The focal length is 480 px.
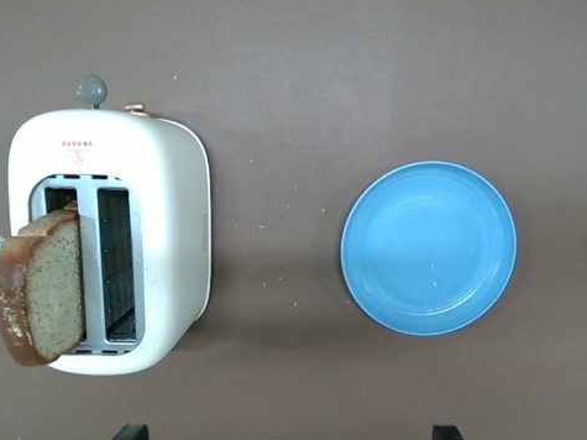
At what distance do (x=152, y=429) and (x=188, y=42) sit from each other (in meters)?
0.46

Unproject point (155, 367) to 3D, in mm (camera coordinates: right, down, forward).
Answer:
(-167, 179, 579)

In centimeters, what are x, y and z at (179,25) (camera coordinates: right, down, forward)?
(-12.1, -20.7, 53.4)

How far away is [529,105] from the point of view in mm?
529

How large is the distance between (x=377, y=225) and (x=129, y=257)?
0.872ft

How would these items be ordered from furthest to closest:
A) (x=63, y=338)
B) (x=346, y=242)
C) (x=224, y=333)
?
(x=224, y=333), (x=346, y=242), (x=63, y=338)

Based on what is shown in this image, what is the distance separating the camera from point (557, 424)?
56.9cm

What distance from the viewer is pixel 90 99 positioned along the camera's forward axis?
0.40 metres

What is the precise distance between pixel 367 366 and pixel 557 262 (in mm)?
259

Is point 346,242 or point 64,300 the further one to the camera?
point 346,242

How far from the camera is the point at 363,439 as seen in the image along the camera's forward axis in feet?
1.90

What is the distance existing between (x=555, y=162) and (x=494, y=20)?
0.563ft

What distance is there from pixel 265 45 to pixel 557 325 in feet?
1.55

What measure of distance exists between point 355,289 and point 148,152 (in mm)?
272

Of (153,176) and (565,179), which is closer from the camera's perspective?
(153,176)

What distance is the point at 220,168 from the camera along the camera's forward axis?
1.802 feet

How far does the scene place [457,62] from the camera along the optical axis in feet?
1.73

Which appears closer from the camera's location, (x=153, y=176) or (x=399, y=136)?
(x=153, y=176)

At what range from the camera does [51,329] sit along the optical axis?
0.36 m

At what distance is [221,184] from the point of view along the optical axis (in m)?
0.55

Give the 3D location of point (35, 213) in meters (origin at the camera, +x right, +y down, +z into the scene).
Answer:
(-0.207, -0.005, 0.398)

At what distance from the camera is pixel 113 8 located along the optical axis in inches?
21.05

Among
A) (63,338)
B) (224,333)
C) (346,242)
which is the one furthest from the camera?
(224,333)
